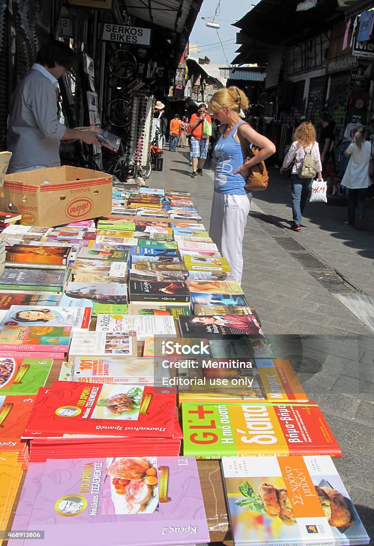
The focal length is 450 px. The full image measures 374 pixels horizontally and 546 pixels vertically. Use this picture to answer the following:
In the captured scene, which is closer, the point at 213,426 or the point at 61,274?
the point at 213,426

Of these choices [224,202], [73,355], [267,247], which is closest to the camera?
[73,355]

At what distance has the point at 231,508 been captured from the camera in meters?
1.05

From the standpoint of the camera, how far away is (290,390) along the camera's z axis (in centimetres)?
142

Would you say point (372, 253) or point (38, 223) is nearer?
point (38, 223)

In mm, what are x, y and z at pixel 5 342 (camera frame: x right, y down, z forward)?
(-588, 223, 1449)

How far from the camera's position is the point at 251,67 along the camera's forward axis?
20.1 metres

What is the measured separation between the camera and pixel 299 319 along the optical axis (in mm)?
3484

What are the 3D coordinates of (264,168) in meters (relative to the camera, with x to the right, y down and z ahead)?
(0.52, -0.71, 3.04)

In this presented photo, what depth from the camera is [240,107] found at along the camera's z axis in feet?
9.92

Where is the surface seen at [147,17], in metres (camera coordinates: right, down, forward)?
(-0.91, -5.83, 10.21)

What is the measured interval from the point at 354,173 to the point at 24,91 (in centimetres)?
519

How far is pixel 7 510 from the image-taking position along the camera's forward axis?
97cm

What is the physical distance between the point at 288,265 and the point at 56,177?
2766mm

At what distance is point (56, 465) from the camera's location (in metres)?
1.10

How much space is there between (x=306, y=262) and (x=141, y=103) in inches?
188

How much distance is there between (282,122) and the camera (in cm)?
1539

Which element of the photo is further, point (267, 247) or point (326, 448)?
point (267, 247)

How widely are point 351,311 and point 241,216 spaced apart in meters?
1.36

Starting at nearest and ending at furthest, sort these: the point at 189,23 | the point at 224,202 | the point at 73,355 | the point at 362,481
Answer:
the point at 73,355
the point at 362,481
the point at 224,202
the point at 189,23

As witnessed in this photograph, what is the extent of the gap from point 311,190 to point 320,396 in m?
4.79

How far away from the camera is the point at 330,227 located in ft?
22.8

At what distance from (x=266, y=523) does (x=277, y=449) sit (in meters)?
0.20
